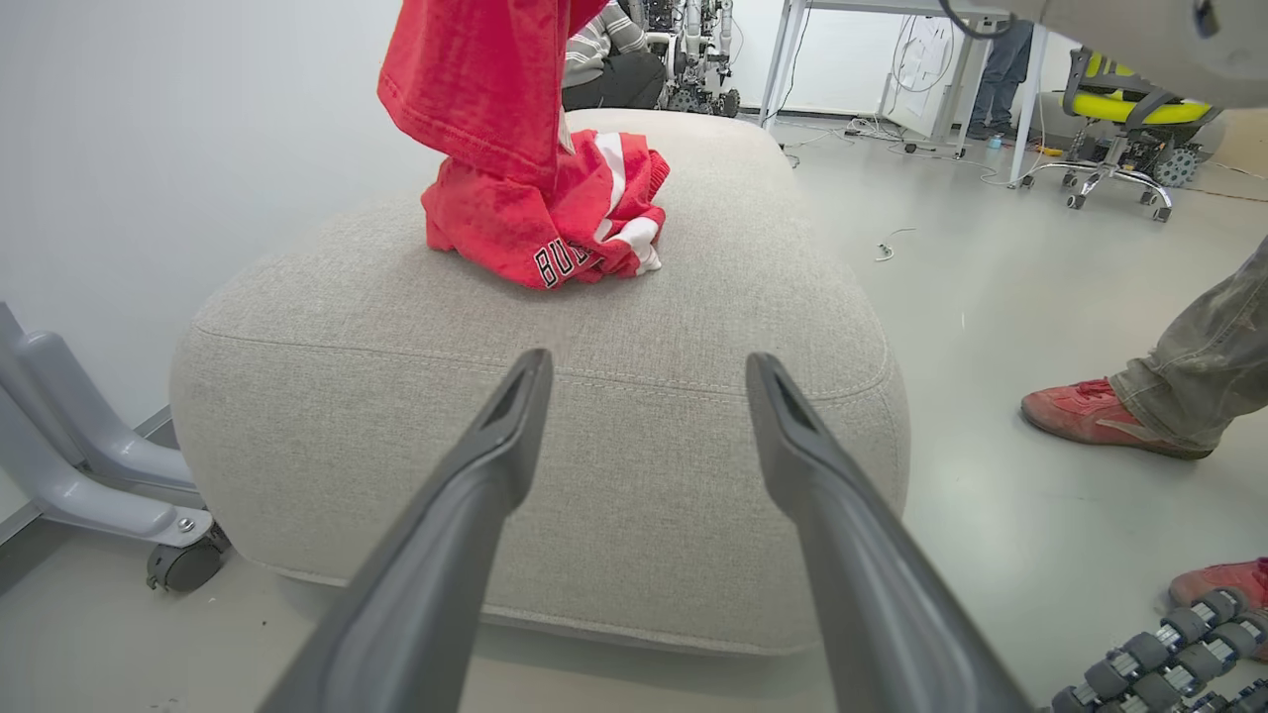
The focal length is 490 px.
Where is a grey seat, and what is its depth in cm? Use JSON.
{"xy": [644, 474], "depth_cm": 28.9}
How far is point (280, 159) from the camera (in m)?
0.76
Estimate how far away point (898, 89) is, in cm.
277.9
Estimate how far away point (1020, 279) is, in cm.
126.5
